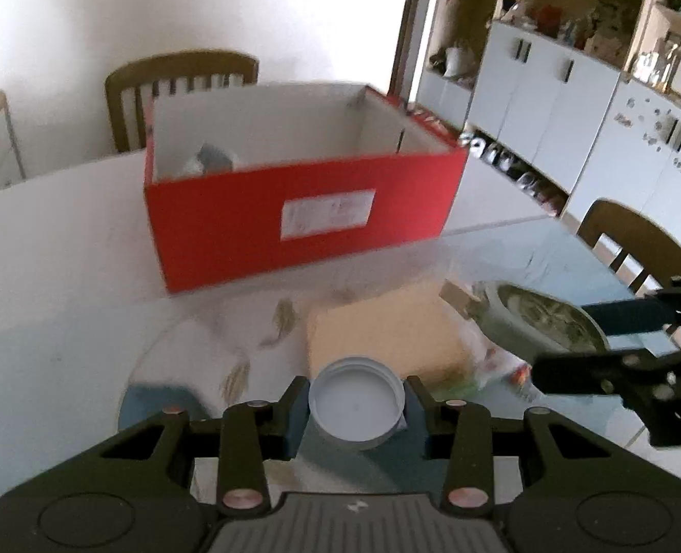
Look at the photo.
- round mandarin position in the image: Not found
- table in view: Yep
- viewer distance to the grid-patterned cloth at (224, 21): No grid-patterned cloth in this image
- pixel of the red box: (302, 219)
